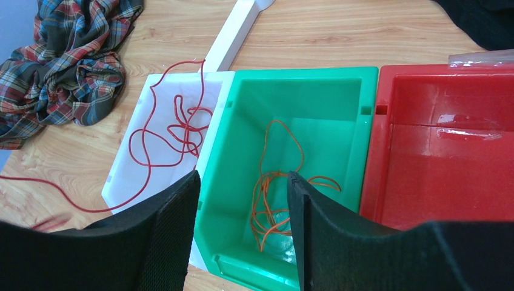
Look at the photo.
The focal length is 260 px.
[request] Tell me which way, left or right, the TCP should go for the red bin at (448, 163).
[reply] Right.
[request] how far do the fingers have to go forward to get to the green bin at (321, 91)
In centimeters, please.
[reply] 9.1 centimeters.
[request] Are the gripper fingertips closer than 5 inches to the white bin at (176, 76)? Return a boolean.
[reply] False
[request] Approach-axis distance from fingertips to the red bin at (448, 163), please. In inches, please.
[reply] 1.6 inches.
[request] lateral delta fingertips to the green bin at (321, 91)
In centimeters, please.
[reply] 6.1 centimeters right.
